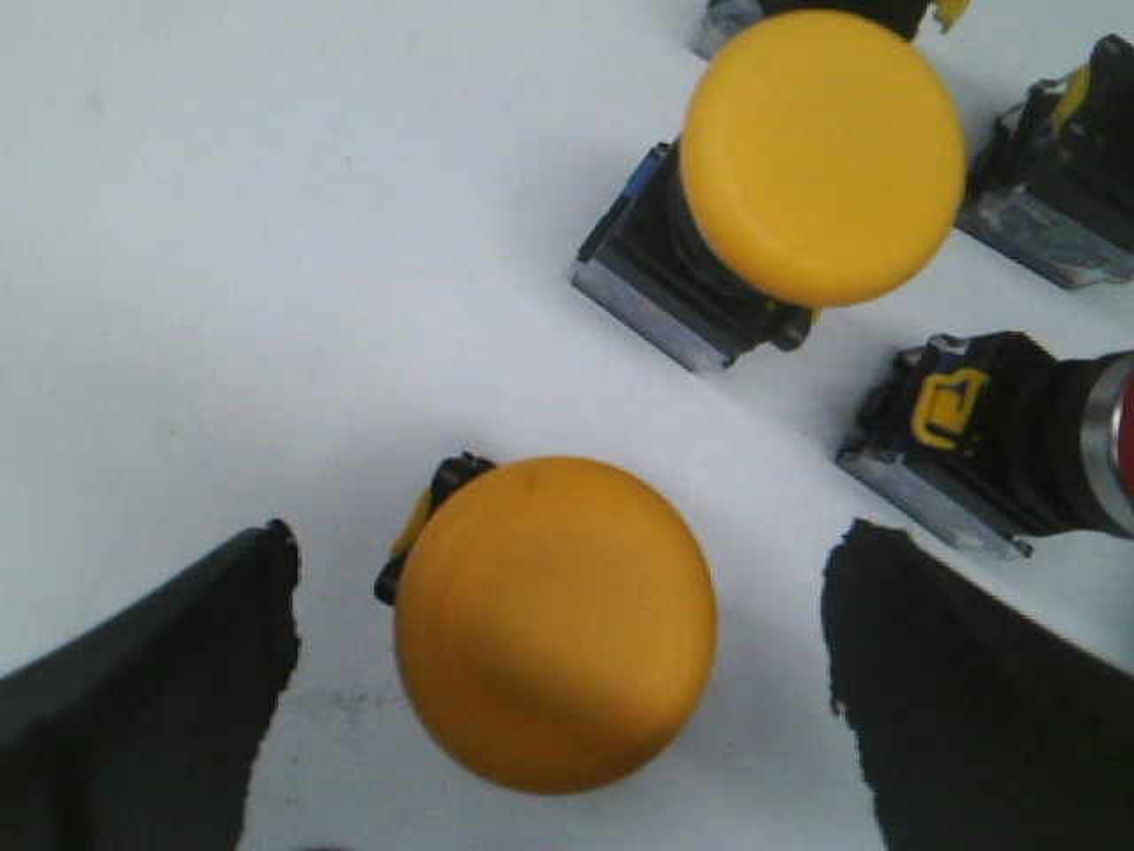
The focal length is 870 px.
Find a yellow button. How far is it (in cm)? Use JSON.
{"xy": [557, 607], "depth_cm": 9.9}
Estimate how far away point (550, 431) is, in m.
0.177
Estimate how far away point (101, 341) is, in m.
0.165
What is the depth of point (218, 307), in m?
0.169
